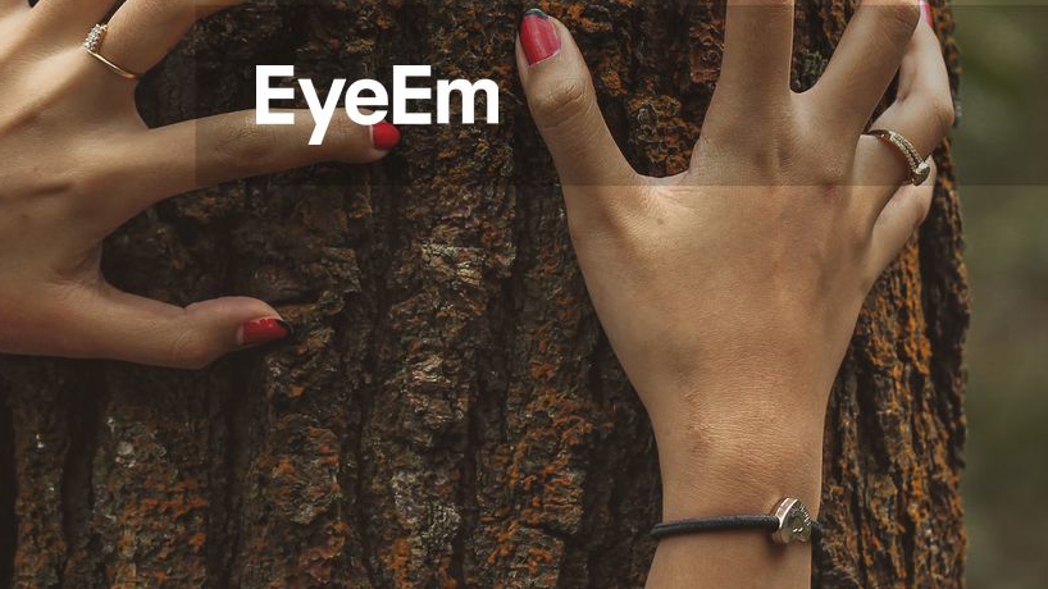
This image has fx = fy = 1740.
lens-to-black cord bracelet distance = 24 inches
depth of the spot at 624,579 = 26 inches
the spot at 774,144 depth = 24 inches
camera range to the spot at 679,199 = 24 inches
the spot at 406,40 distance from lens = 26 inches
